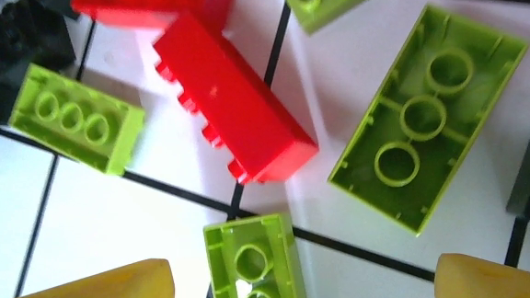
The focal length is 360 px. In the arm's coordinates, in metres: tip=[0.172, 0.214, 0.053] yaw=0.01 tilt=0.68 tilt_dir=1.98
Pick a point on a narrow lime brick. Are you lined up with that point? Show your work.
Narrow lime brick: at (258, 286)
Where the gripper would land if it went straight down: (336, 253)
Gap right in the image ≈ -0.029 m
Gap up in the image ≈ -0.013 m
Image right, in the arm's axes = (cos(yaw), sin(yaw)) = (cos(0.01), sin(0.01)) = (1.000, 0.010)
Image up, in the arm's axes = (-sin(yaw), cos(yaw)) = (-0.010, 1.000)
Move = gap right · image right + gap up · image up = -0.029 · (1.000, 0.010) + (-0.013) · (-0.010, 1.000) = (-0.029, -0.013) m
New position = tip + move = (0.172, 0.214) + (-0.029, -0.013) = (0.143, 0.201) m
Length of the move = √((-0.029)² + (-0.013)²) = 0.032 m
Lined up (within 0.02 m)? 0.032 ≥ 0.02, so no
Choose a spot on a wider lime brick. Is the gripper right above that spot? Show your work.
Wider lime brick: at (428, 130)
Where the gripper would land if it went straight down: (336, 253)
Gap right in the image ≈ 0.034 m
Gap up in the image ≈ 0.041 m
Image right, in the arm's axes = (cos(yaw), sin(yaw)) = (cos(0.01), sin(0.01)) = (1.000, 0.010)
Image up, in the arm's axes = (-sin(yaw), cos(yaw)) = (-0.010, 1.000)
Move = gap right · image right + gap up · image up = 0.034 · (1.000, 0.010) + 0.041 · (-0.010, 1.000) = (0.034, 0.041) m
New position = tip + move = (0.172, 0.214) + (0.034, 0.041) = (0.206, 0.255) m
Length of the move = √(0.034² + 0.041²) = 0.053 m
Lined up (within 0.02 m)? 0.053 ≥ 0.02, so no
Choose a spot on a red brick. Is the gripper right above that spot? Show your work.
Red brick: at (230, 97)
Where the gripper would land if it went straight down: (336, 253)
Gap right in the image ≈ -0.025 m
Gap up in the image ≈ 0.052 m
Image right, in the arm's axes = (cos(yaw), sin(yaw)) = (cos(0.01), sin(0.01)) = (1.000, 0.010)
Image up, in the arm's axes = (-sin(yaw), cos(yaw)) = (-0.010, 1.000)
Move = gap right · image right + gap up · image up = -0.025 · (1.000, 0.010) + 0.052 · (-0.010, 1.000) = (-0.026, 0.052) m
New position = tip + move = (0.172, 0.214) + (-0.026, 0.052) = (0.146, 0.266) m
Length of the move = √((-0.026)² + 0.052²) = 0.058 m
Lined up (within 0.02 m)? 0.058 ≥ 0.02, so no
